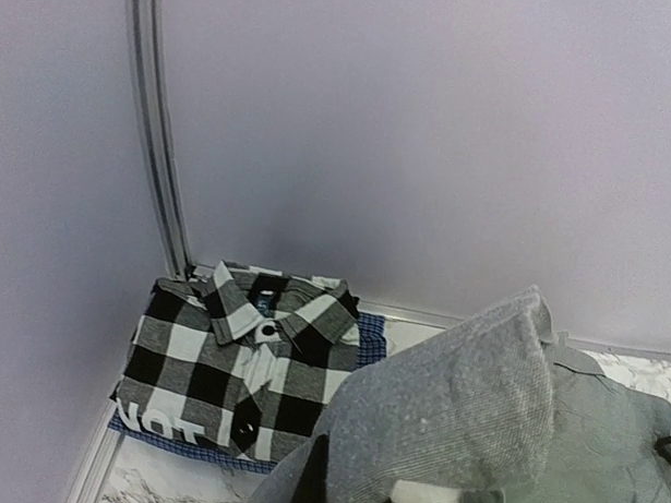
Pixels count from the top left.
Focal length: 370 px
1. Give the depth of the spot at pixel 650,292 relative to the camera. [cm] Number only.
45.8
2. Does the gap between the lens and the spot at pixel 350,116 exceed 30 centimeters?
yes
3. Depth check: which is nearer the camera, the spot at pixel 38,109 or the spot at pixel 74,163?
spot at pixel 38,109
4. From the spot at pixel 38,109, how far is the spot at pixel 350,116, in cm? Number only.
31.3
5. Taking the spot at pixel 381,415 as the reference, how far behind it is the spot at pixel 79,192 in depth, in cm? Number only.
23.5
6. Let me know the depth of the spot at pixel 541,56. [cm] Number only.
29.1
7. Straight-line distance, the spot at pixel 79,192 to the spot at pixel 650,292, in cm? Number only.
82.1
